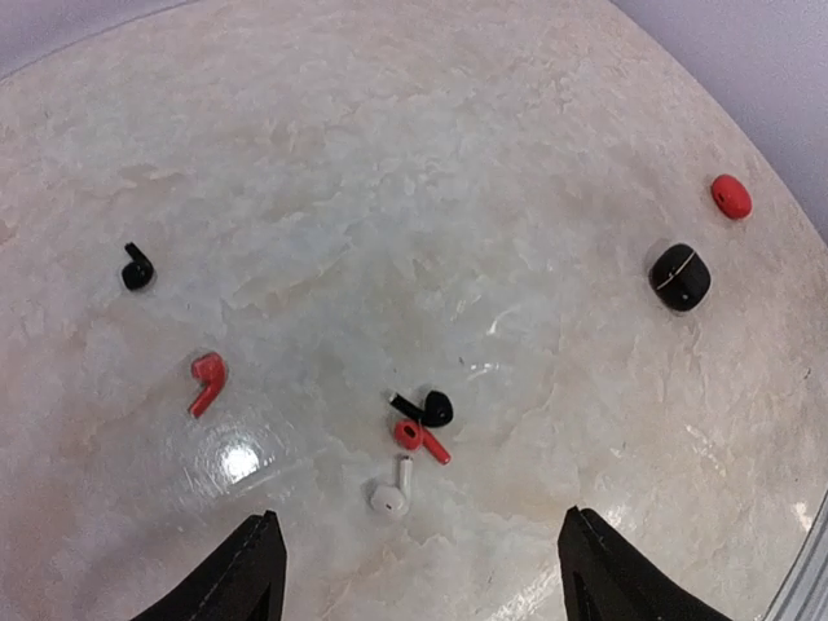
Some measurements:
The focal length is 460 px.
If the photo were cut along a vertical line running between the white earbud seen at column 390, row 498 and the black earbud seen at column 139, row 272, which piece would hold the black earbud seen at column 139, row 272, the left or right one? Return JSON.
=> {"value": "left"}
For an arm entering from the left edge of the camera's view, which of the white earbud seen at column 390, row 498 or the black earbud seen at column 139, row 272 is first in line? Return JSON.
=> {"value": "the black earbud"}
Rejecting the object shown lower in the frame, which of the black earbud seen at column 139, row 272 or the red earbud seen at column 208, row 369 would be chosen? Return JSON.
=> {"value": "the black earbud"}
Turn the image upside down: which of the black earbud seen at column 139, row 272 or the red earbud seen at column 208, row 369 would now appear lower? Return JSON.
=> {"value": "the black earbud"}
